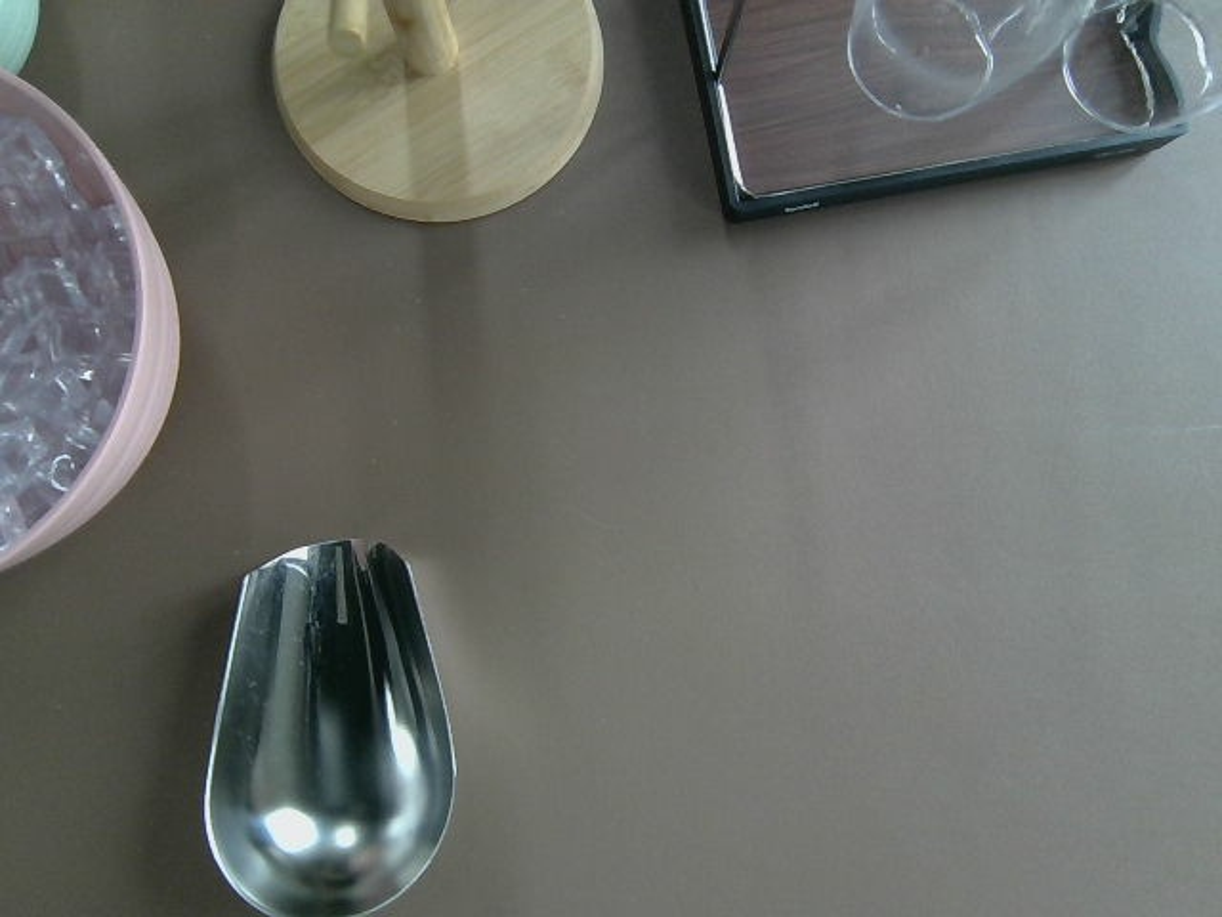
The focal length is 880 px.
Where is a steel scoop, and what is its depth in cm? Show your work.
Pixel: (329, 793)
Endpoints: (214, 728), (449, 728)
Apparent span = 449 - 214 = 235 px
Actual span ≈ 9.4 cm
Depth = focal length * actual span / apparent span = 880 * 9.4 / 235 = 35.2 cm
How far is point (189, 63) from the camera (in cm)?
41.7
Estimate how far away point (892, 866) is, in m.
0.385
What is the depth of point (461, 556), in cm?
39.5
